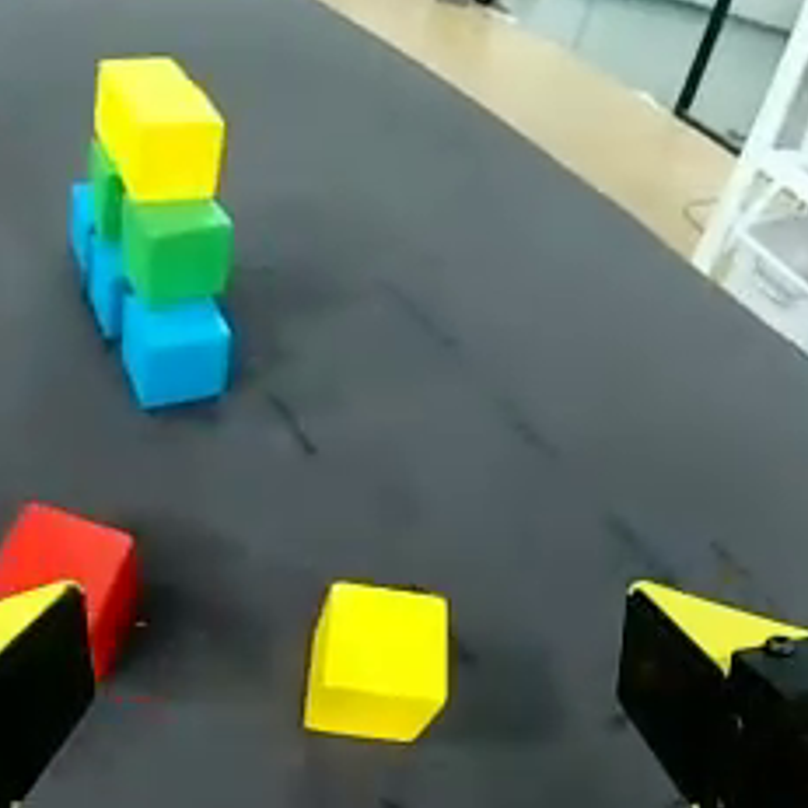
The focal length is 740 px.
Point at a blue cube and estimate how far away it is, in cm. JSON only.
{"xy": [176, 344], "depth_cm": 23.6}
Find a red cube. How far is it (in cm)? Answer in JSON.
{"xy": [54, 543], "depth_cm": 16.5}
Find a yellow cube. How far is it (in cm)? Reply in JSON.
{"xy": [379, 638], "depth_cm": 16.7}
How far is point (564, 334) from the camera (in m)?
0.341
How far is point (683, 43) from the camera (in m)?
3.341
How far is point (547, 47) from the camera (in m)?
3.788
